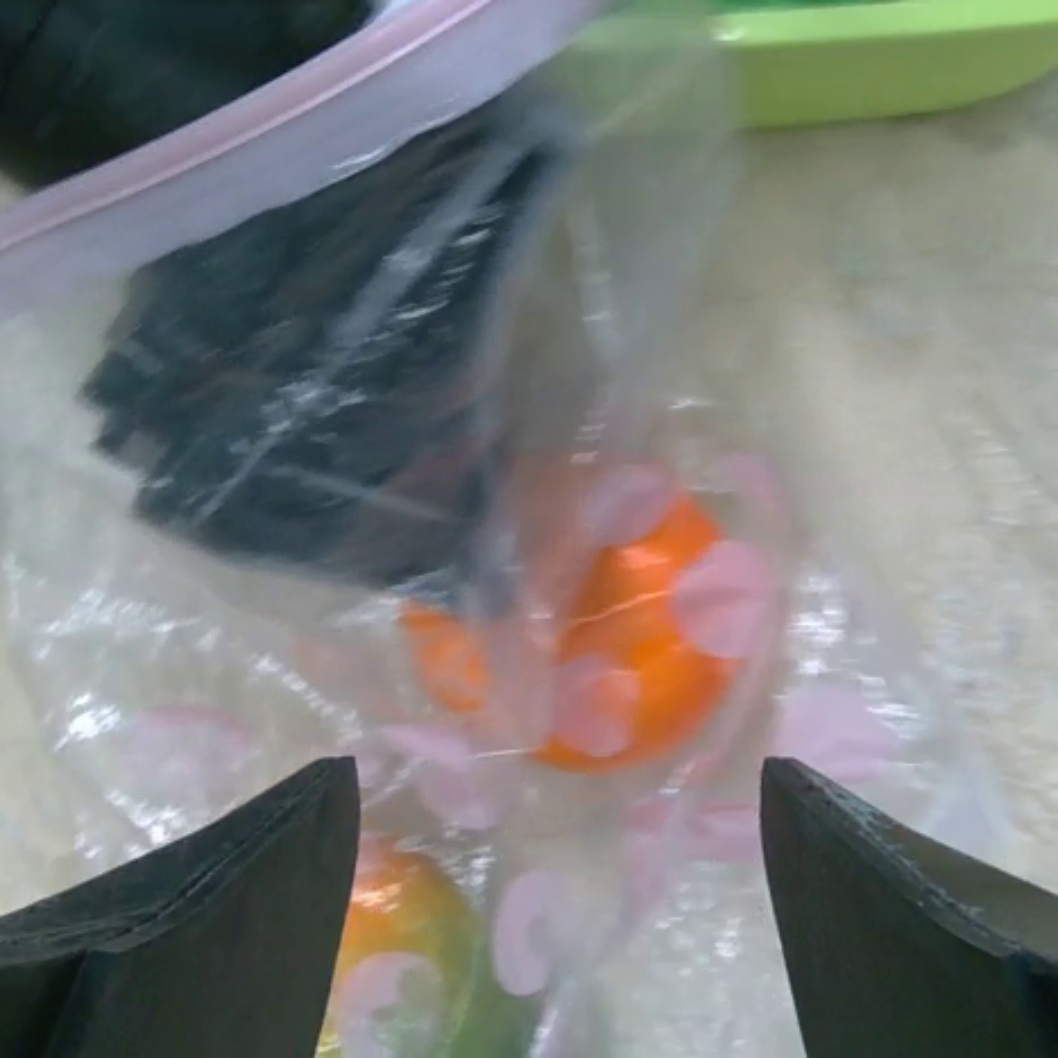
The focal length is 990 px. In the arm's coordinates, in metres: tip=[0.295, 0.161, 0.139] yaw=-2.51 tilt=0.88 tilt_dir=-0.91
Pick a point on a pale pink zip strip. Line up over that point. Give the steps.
Pale pink zip strip: pixel (451, 50)
Going straight down, the gripper lands at: (574, 726)
Error right in the picture ≈ -0.012 m
Error up in the picture ≈ 0.097 m
Picture right, in the arm's axes = (cos(yaw), sin(yaw)) = (cos(-2.51), sin(-2.51)) = (-0.807, -0.590)
Picture up, in the arm's axes = (-sin(yaw), cos(yaw)) = (0.590, -0.807)
Move = error right × picture right + error up × picture up = -0.012 × (-0.807, -0.590) + 0.097 × (0.590, -0.807) = (0.067, -0.071) m
New position = tip + move = (0.295, 0.161) + (0.067, -0.071) = (0.362, 0.090) m
Distance to move = √(0.067² + (-0.071)²) = 0.098 m
Lined up to begin with (within 0.02 m)? 0.098 ≥ 0.02, so no
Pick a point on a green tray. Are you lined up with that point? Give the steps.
Green tray: pixel (973, 32)
Going straight down, the gripper lands at: (574, 726)
Error right in the picture ≈ 0.091 m
Error up in the picture ≈ 0.154 m
Picture right, in the arm's axes = (cos(yaw), sin(yaw)) = (cos(-2.51), sin(-2.51)) = (-0.807, -0.590)
Picture up, in the arm's axes = (-sin(yaw), cos(yaw)) = (0.590, -0.807)
Move = error right × picture right + error up × picture up = 0.091 × (-0.807, -0.590) + 0.154 × (0.590, -0.807) = (0.017, -0.178) m
New position = tip + move = (0.295, 0.161) + (0.017, -0.178) = (0.312, -0.017) m
Distance to move = √(0.017² + (-0.178)²) = 0.179 m
Lined up (within 0.02 m)? 0.179 ≥ 0.02, so no
